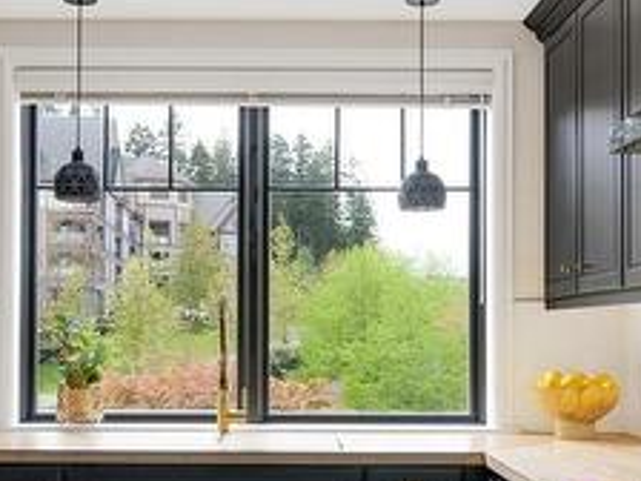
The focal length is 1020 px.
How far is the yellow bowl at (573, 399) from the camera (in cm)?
344.7
